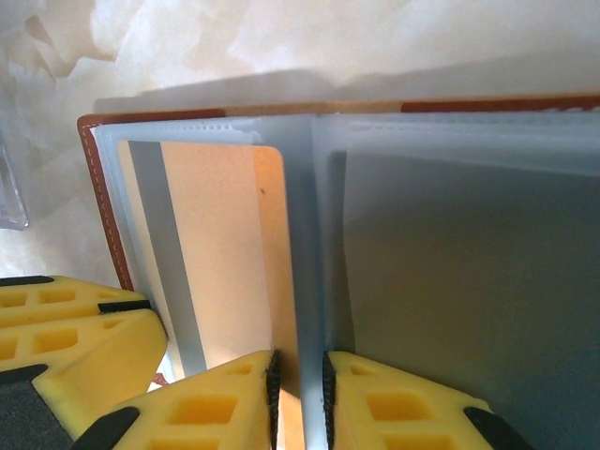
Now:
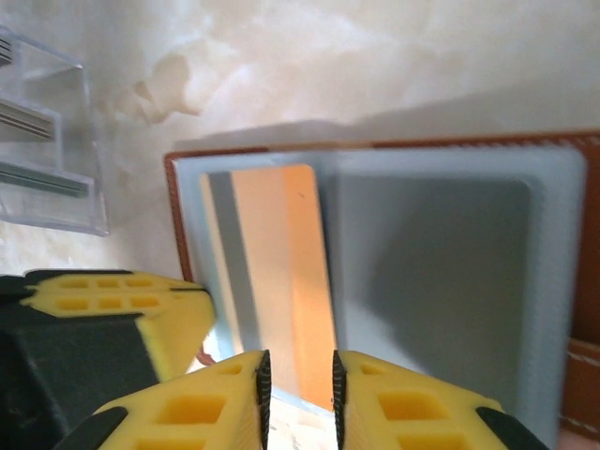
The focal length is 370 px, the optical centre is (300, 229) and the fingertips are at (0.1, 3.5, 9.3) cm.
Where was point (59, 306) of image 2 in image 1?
out of view
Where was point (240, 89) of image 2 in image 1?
[165, 16]
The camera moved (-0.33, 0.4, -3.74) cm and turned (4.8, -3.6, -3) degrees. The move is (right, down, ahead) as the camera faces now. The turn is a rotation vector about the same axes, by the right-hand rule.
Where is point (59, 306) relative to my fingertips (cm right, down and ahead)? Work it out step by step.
Same point in image 1: out of view, so can't triangulate
Depth ≈ 12.8 cm
Right of the camera = (x - centre x) * depth / focal length = (59 - 300) * 12.8 / 370 = -8.3 cm
Down from the camera = (y - centre y) * depth / focal length = (306 - 229) * 12.8 / 370 = 2.7 cm
From the fingertips = (right, down, depth) - fingertips = (-8.3, 2.7, 12.8) - (0.1, 3.5, 9.3) = (-8.4, -0.8, 3.5) cm
Between the fingers? no
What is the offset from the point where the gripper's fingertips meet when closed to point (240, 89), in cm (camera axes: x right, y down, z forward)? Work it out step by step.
Same point in image 1: (165, 16)
Lens distortion: small
With the camera's turn undone = (165, 16) rotated by (-4.8, 3.6, 3) degrees = (206, 53)
Parallax in y = 53 - 89 = -36 px
Pixels from centre = 53 - 229 = -176 px
Depth = (focal length * move down - pixels from centre * move ahead) / parallax = (370 * 0.4 - (-176) * (-3.74)) / (-36) = (148 - 658.24) / (-36) = -510.24 / (-36) = 14.2 cm
Right of the camera = (x - centre x) * depth / focal length = (240 - 300) * 14.2 / 370 = -2.3 cm
Down from the camera = (y - centre y) * depth / focal length = (89 - 229) * 14.2 / 370 = -5.4 cm
From the fingertips = (right, down, depth) - fingertips = (-2.3, -5.4, 14.2) - (0.1, 3.5, 9.3) = (-2.4, -8.9, 4.9) cm
Between the fingers? no
